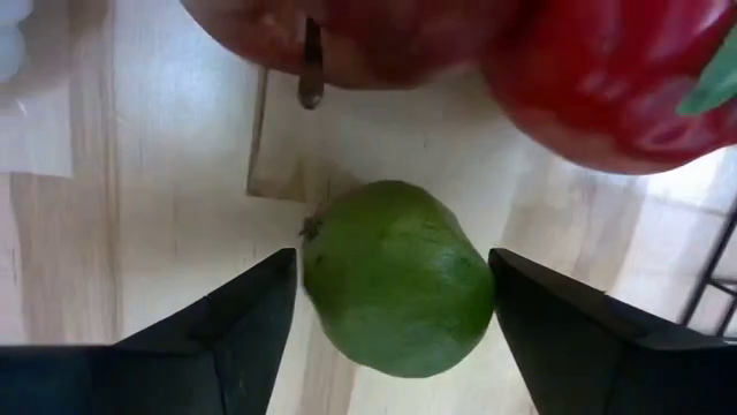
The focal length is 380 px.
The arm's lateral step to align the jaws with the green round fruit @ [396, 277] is 0.4 centimeters left.
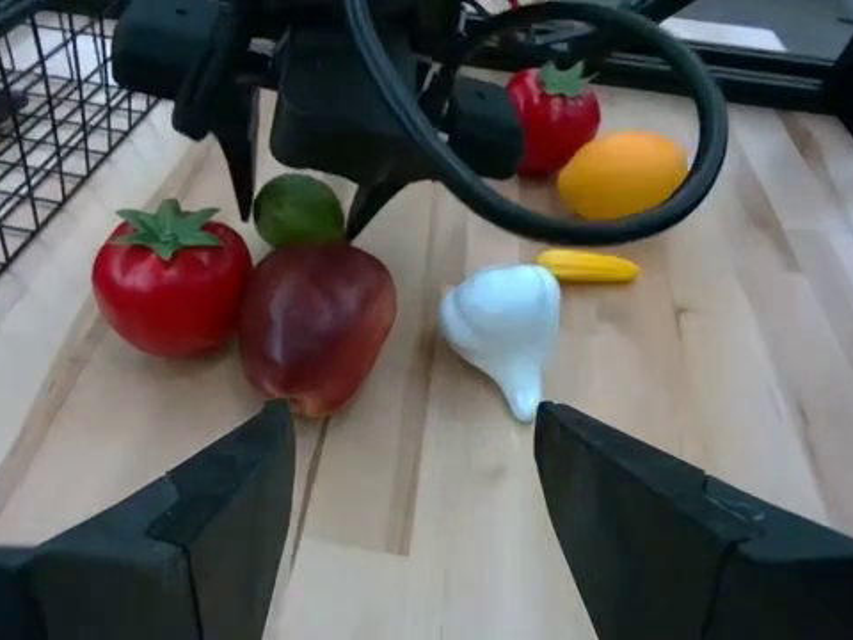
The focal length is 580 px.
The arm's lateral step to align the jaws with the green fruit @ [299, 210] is 4.6 centimeters left.
